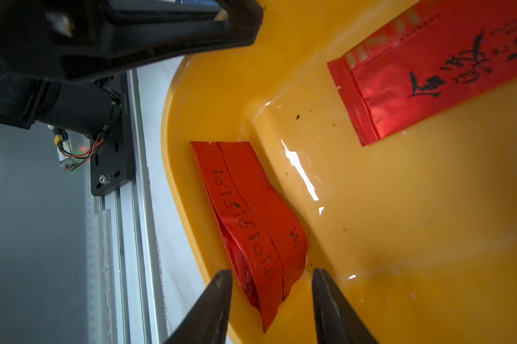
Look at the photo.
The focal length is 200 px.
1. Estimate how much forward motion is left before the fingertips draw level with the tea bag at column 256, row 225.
3 centimetres
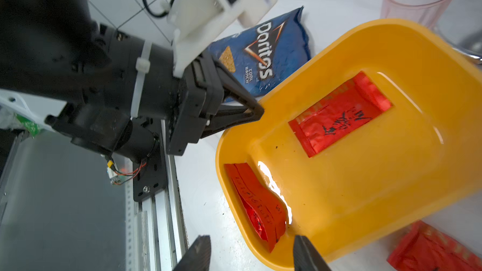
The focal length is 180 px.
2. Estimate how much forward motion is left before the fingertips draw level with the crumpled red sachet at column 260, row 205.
10 centimetres
